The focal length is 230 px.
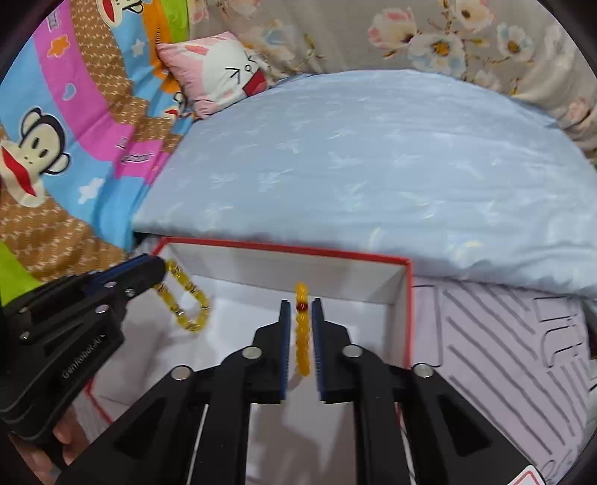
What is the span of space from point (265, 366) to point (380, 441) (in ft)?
0.148

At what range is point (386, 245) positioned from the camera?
18.9 centimetres

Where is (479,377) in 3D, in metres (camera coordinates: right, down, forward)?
(0.146, 0.103, 0.124)

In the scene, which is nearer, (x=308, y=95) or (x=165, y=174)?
(x=165, y=174)

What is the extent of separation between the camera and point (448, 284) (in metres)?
0.185

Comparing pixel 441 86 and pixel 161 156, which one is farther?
pixel 441 86

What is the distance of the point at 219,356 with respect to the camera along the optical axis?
0.610 feet

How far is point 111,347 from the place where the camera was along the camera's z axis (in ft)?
0.209

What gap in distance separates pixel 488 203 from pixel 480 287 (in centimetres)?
10.1

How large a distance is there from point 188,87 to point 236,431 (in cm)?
83.0

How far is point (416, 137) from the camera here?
0.306m

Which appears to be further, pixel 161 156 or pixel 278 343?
pixel 161 156

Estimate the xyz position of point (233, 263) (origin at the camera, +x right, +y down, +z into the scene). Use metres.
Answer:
(-0.060, 0.011, 0.204)

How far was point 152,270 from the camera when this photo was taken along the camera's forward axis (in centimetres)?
12.8

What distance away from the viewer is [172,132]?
18.55 inches

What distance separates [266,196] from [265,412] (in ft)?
0.728

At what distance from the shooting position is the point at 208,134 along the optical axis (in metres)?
0.472

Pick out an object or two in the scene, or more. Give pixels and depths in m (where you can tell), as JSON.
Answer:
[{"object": "yellow bracelet", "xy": [186, 302]}, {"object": "orange bead bracelet", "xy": [302, 336]}, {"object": "box", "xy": [283, 248], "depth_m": 0.172}]
